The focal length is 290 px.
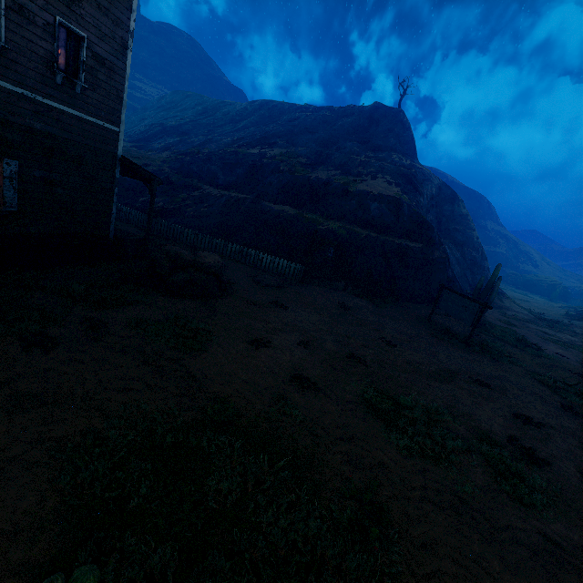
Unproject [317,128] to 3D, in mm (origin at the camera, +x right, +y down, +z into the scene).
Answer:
(3649, -22853, 40969)

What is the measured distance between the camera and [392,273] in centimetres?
1928

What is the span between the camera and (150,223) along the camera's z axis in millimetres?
13203

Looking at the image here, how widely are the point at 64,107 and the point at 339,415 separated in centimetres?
1163

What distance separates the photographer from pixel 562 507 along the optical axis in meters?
5.56

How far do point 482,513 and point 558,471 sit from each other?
3.27 meters

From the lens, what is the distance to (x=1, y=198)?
26.2 feet

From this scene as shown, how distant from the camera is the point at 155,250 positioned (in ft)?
37.0

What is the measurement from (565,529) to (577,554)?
0.49 metres

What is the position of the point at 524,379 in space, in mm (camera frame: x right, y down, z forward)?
(9369, 3539, 11734)

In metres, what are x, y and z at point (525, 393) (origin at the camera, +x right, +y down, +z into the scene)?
(8.30, 3.64, 10.36)

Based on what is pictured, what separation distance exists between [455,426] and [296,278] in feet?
36.1

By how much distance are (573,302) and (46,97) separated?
106210 mm

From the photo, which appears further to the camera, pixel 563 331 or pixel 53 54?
pixel 563 331

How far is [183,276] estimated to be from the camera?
412 inches

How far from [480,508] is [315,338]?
235 inches

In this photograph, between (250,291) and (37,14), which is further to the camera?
(250,291)

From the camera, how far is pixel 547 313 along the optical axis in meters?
37.2

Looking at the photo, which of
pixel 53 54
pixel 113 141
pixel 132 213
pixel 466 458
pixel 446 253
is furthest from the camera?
pixel 446 253

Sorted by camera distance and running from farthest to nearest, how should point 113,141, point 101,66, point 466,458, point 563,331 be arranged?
1. point 563,331
2. point 113,141
3. point 101,66
4. point 466,458

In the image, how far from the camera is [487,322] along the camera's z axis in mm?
20906

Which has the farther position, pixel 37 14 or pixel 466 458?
pixel 37 14

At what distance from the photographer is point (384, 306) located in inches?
665
